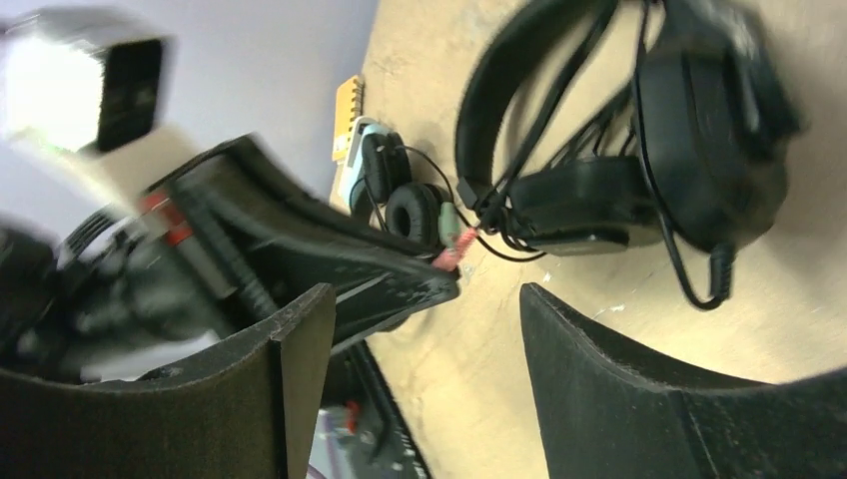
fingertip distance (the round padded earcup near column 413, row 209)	21.2cm.
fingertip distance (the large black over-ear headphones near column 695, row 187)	10.0cm.
